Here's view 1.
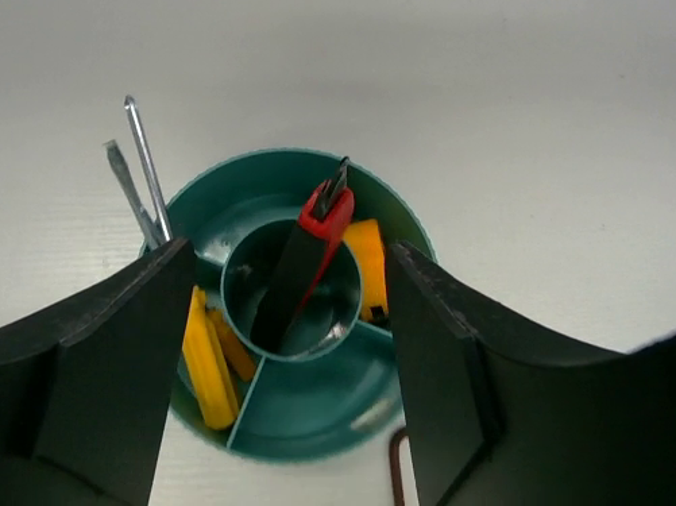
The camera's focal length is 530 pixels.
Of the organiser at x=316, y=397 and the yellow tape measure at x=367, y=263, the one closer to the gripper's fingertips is the yellow tape measure.
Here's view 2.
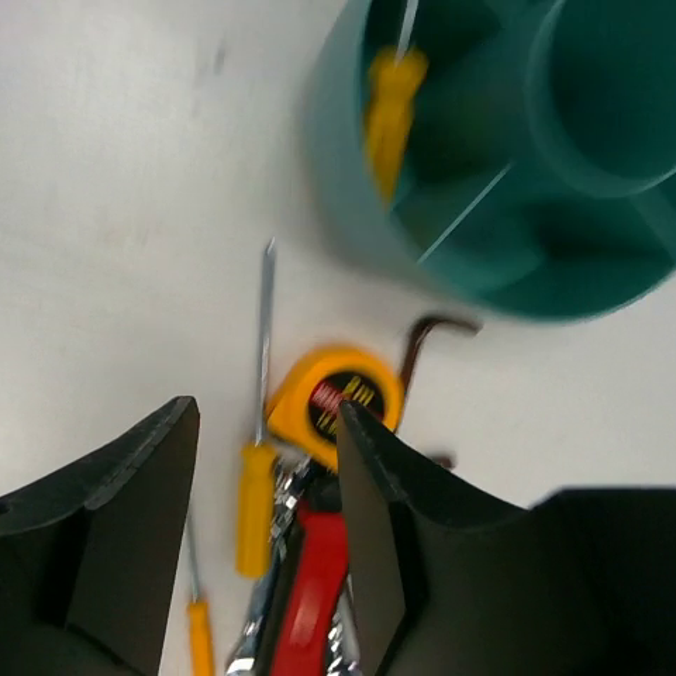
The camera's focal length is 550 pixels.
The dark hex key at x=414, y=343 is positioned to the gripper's right.
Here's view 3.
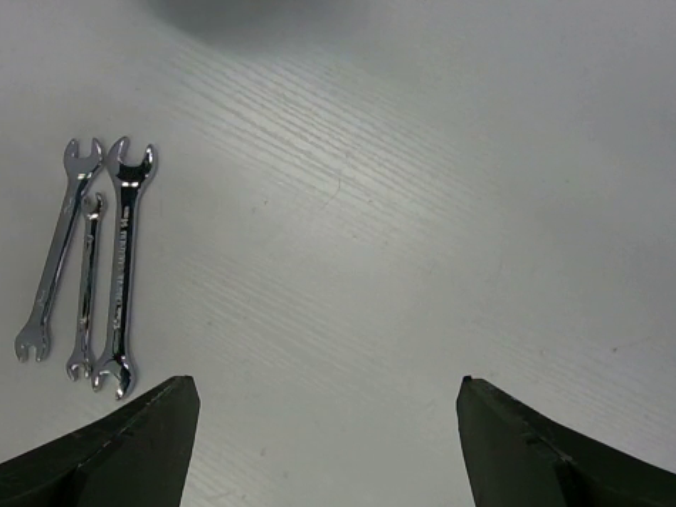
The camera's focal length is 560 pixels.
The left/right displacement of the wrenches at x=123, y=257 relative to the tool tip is 0.116 metres to the left.
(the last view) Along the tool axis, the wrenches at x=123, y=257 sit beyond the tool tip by 0.150 metres.
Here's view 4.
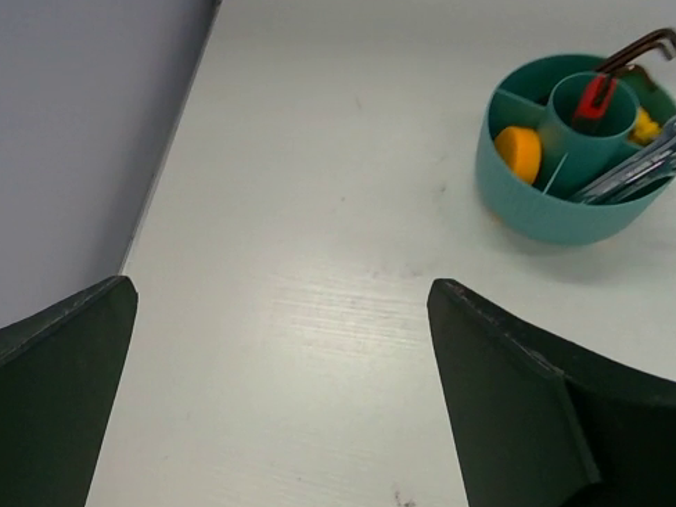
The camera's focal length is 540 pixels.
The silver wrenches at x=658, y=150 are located 0.367 metres from the end effector's fingertips.
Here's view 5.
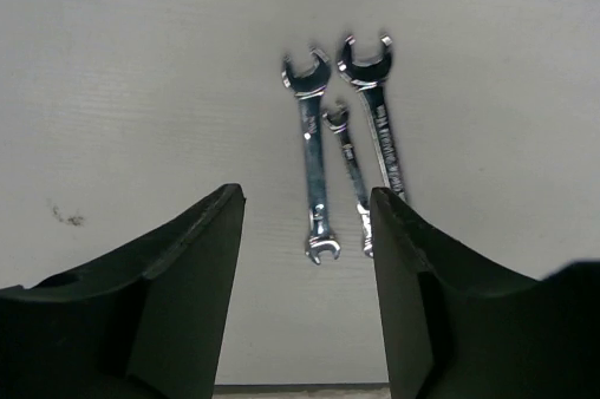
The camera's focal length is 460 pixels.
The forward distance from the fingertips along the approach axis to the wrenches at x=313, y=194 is 0.063 metres.
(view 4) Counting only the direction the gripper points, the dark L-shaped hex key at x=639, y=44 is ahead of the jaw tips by 0.308 metres.
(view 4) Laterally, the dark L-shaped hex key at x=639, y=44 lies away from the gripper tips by 0.278 metres to the right.
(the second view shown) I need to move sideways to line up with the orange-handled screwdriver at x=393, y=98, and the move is 0.039 metres to the right.
